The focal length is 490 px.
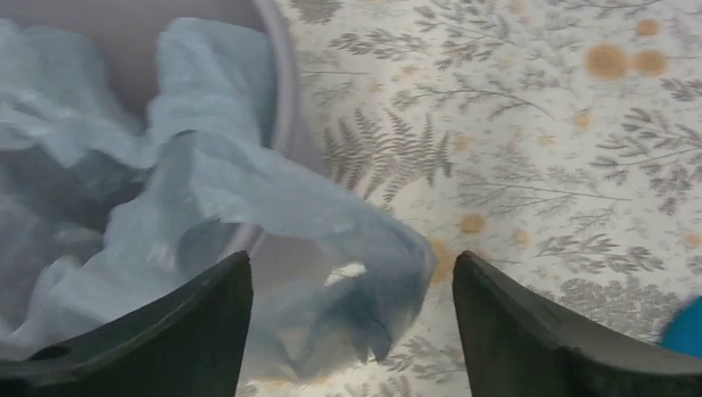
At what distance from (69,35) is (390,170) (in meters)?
0.291

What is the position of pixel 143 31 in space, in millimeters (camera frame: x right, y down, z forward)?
(-133, -108, 316)

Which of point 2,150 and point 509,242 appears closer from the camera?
point 2,150

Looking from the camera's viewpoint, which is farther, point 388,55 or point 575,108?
point 388,55

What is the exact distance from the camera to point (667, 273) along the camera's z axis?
16.56 inches

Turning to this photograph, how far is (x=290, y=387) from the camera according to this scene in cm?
44.7

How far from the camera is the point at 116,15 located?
1.014 feet

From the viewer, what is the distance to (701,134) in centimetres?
44.7

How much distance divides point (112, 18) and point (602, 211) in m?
0.421

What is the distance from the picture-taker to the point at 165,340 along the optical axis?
85mm

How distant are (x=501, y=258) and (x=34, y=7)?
0.400 metres

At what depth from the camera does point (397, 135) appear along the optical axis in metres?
0.495

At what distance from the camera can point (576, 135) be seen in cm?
46.5

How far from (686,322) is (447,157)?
0.244m

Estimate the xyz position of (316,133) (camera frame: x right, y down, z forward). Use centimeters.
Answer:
(-3.5, -6.7, 51.0)

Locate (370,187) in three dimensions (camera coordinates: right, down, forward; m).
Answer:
(0.019, -0.011, 0.485)

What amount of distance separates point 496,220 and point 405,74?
0.177 metres

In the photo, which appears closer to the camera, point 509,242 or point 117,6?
point 117,6

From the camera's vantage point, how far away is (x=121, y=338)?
0.083 metres

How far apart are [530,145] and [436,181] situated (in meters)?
0.097

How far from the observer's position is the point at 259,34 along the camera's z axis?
9.31 inches

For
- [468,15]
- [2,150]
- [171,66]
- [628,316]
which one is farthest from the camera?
[468,15]

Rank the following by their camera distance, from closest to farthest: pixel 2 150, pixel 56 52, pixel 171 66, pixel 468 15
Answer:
pixel 171 66 → pixel 2 150 → pixel 56 52 → pixel 468 15
